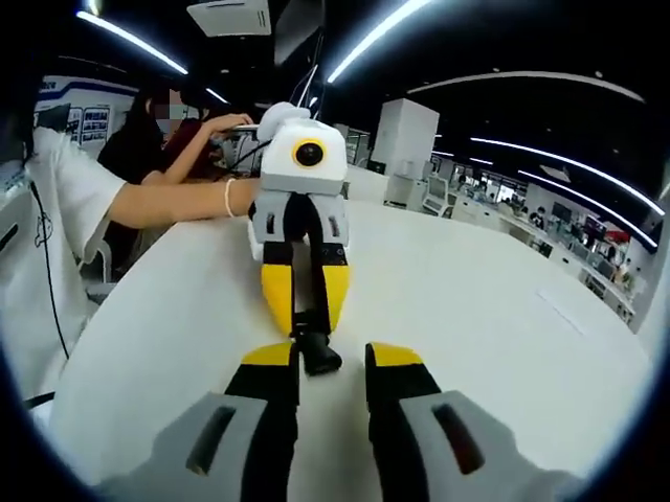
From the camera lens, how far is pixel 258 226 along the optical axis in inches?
6.85

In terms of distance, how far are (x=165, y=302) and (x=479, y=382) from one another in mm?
248

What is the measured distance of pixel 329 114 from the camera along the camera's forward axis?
4.92 m

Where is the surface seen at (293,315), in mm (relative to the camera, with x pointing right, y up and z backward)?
(-29, -46, -148)

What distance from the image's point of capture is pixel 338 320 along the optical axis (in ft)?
0.54

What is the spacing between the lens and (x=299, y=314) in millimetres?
158

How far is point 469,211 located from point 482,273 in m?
2.70

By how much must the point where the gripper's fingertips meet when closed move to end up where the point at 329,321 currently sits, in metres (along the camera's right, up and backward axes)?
(-0.015, 0.005, -0.021)

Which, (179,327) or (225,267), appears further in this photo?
(225,267)

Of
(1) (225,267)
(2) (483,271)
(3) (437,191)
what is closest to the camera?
(1) (225,267)

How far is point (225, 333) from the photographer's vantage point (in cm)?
12.8

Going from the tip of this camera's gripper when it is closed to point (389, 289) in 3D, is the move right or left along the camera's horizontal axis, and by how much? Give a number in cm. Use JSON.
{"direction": "right", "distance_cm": 4.5}

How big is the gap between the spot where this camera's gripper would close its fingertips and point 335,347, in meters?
0.02

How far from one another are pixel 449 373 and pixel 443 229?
46.2 centimetres

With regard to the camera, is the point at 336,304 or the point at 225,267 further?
the point at 225,267

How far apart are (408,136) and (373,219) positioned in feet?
15.89

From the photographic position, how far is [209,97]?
4.30 meters

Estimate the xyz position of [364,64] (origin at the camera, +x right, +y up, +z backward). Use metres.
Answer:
(0.577, 3.552, -3.077)

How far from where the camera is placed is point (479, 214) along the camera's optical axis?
2.30 m

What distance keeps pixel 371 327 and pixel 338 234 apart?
3.27 inches

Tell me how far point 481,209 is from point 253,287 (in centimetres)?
289.2

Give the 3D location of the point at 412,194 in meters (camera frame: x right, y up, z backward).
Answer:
(1.430, 1.018, -3.768)

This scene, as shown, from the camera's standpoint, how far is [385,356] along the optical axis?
0.09 m

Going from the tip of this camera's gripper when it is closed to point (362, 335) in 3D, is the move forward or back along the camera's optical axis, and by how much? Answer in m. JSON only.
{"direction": "forward", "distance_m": 0.026}

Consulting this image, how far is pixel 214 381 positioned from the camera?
0.306 ft

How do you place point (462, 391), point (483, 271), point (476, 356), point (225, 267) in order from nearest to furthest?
1. point (462, 391)
2. point (476, 356)
3. point (225, 267)
4. point (483, 271)

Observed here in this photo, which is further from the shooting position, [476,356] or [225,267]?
[225,267]
